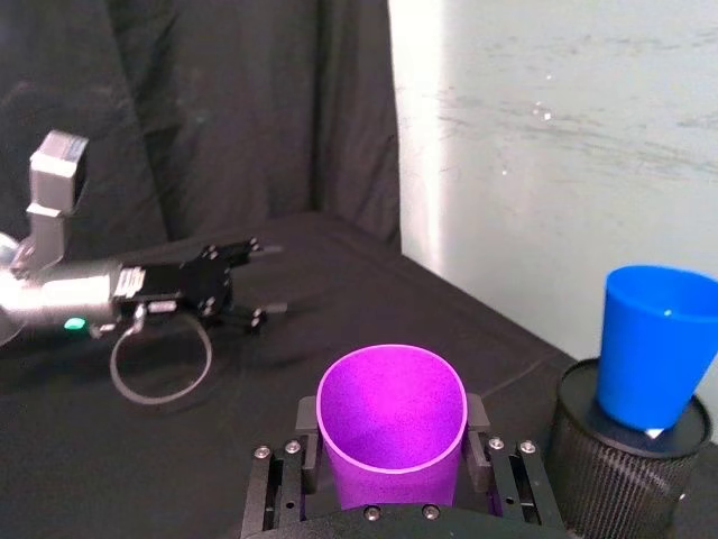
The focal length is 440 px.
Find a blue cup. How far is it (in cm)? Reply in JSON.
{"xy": [659, 343], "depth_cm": 22.4}
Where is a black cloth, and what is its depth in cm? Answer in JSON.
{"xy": [98, 465], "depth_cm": 37.0}
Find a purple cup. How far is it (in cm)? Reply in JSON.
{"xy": [393, 409], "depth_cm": 17.6}
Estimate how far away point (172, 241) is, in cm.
81.9
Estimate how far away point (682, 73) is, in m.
0.543
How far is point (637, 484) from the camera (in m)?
0.251
